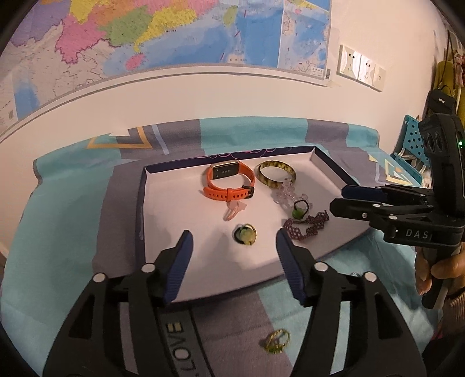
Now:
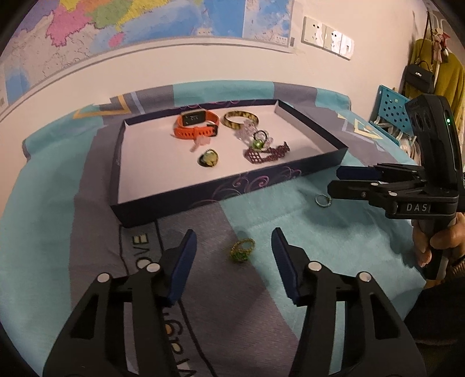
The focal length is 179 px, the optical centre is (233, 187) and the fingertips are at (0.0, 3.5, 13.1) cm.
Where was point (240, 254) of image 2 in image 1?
[276, 347]
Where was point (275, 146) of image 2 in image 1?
[314, 213]
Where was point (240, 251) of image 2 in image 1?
[276, 344]
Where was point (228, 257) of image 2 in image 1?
[264, 350]
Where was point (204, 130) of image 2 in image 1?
[239, 192]
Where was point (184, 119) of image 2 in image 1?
[214, 172]
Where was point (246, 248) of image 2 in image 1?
[281, 341]
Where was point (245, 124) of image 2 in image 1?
[283, 184]
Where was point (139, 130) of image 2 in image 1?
[163, 180]
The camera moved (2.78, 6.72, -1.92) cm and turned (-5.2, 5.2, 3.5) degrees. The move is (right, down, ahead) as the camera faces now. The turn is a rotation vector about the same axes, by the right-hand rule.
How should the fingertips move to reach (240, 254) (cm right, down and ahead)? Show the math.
Same point in image 1: (276, 347)
Lens distortion: too large to triangulate
Depth: about 13.0 cm
Right of the camera: about 0.5 cm
Down from the camera: about 5.1 cm
From the fingertips = (right, down, depth) - fingertips = (0.5, 5.1, 13.0) - (0.0, 3.5, 13.1) = (0.5, 1.6, -0.1) cm
Would closing now pinch that exact spot? maybe
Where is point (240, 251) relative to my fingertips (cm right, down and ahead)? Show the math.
Same point in image 1: (276, 344)
Lens distortion: too large to triangulate
Depth: about 13.1 cm
Right of the camera: about 0.5 cm
Down from the camera: about 5.0 cm
From the fingertips = (right, down, depth) - fingertips = (0.5, 5.0, 13.1) - (0.0, 3.5, 13.1) = (0.5, 1.5, 0.0) cm
Would closing now pinch that exact spot? maybe
